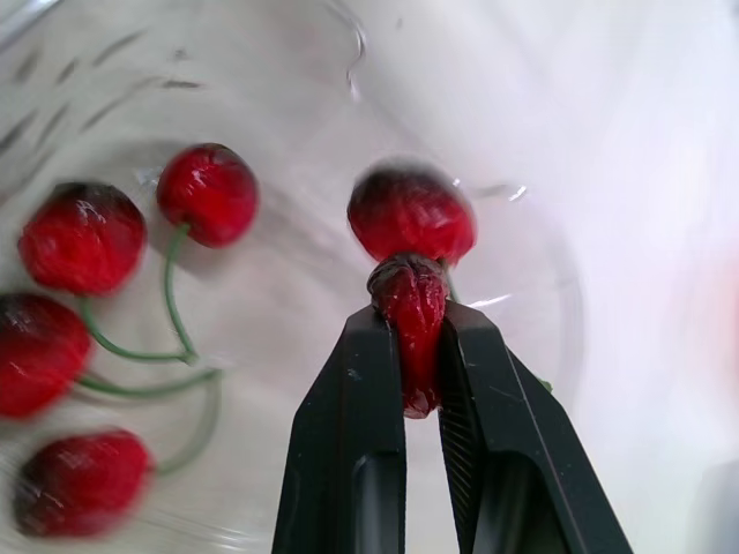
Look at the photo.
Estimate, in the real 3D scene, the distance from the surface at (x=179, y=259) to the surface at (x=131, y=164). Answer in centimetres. Approximately 3.2 cm.
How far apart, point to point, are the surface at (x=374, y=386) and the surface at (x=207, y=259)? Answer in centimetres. Approximately 10.1 cm.
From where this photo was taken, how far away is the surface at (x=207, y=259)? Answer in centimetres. Approximately 14.9 cm.
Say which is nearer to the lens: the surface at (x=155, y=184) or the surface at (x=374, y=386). The surface at (x=374, y=386).
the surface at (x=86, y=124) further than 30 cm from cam No.
